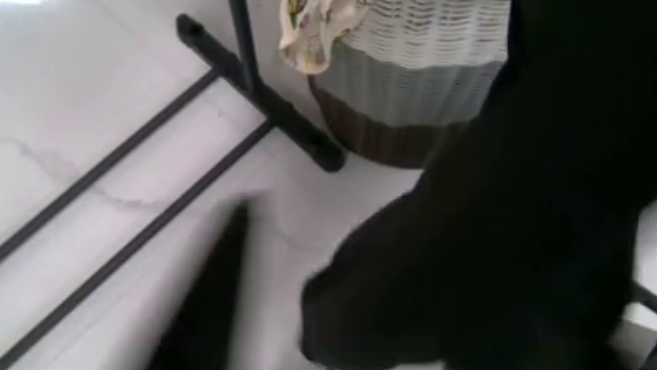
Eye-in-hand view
The camera sees the spot at (151, 198) at a depth of 88.4 centimeters.
The z-distance from the camera to the spot at (274, 258) is 84.8 centimeters.
Along the camera's viewing axis, the spot at (377, 156) is 88.3 centimeters out.
